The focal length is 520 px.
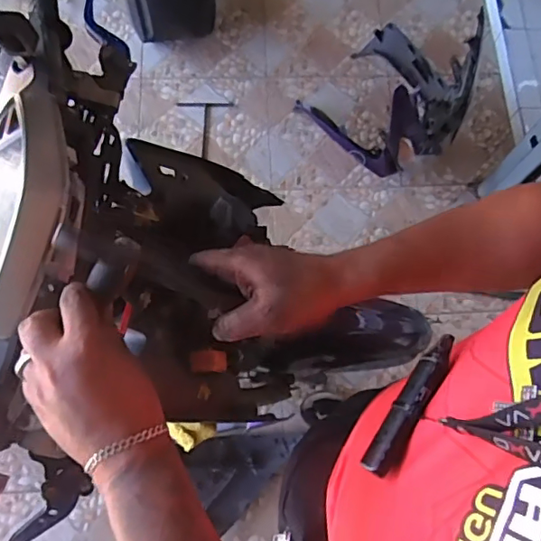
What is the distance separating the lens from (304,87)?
1730 millimetres

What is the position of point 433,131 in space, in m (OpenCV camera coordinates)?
(0.444, -0.378, 1.394)

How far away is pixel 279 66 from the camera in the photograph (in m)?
1.769

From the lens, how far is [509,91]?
5.577ft

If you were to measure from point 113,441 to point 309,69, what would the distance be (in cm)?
163.3

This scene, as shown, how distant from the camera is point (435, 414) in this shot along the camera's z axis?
1.173 feet

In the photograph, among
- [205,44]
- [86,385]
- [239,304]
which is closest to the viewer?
[86,385]

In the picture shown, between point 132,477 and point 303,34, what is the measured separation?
1.750 metres

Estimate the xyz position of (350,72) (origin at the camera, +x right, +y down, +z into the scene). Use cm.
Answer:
(27.6, -67.2, 175.0)

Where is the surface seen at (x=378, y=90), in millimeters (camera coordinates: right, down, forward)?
(363, -598, 1710)

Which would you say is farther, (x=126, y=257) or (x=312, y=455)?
(x=312, y=455)

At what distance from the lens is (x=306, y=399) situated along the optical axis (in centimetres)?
138.6

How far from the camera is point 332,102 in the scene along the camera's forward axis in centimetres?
168.2

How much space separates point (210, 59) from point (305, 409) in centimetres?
117.6

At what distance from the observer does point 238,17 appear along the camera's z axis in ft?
6.028

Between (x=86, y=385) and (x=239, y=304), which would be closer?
(x=86, y=385)

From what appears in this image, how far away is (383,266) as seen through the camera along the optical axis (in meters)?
0.411

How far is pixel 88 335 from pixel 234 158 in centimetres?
137.2

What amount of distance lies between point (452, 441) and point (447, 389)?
0.116 feet

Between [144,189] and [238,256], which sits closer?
[238,256]

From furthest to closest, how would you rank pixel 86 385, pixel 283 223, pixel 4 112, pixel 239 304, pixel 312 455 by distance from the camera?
pixel 283 223
pixel 312 455
pixel 4 112
pixel 239 304
pixel 86 385

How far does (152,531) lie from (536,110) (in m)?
1.774

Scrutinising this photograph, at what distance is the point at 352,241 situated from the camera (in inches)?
62.66
